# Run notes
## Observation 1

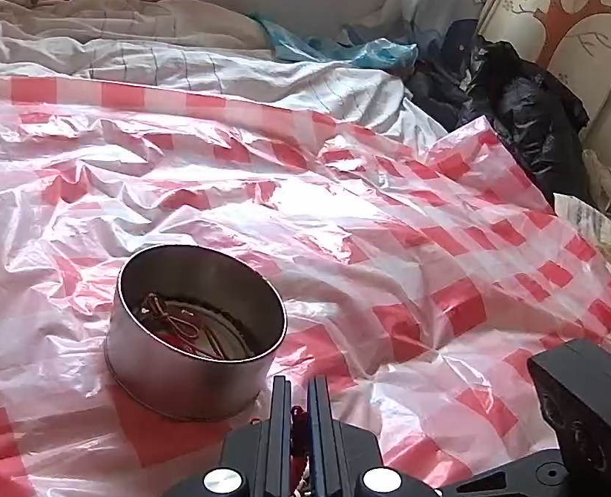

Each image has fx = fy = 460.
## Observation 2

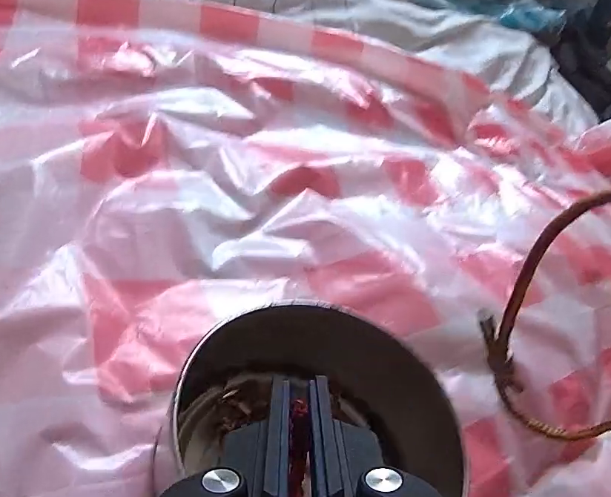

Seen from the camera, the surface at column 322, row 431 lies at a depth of 9 centimeters.
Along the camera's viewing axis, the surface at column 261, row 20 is 40 centimeters out.
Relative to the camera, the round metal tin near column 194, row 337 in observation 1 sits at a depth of 27 centimeters.
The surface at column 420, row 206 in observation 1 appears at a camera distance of 66 centimeters.
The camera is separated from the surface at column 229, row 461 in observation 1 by 9 centimeters.
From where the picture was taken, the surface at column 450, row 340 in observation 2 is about 23 centimeters away.
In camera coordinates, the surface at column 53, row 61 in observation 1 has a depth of 58 centimeters.
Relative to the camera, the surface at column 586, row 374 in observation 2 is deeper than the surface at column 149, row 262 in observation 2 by 7 centimeters.
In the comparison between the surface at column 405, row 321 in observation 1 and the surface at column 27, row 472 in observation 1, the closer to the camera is the surface at column 27, row 472 in observation 1.
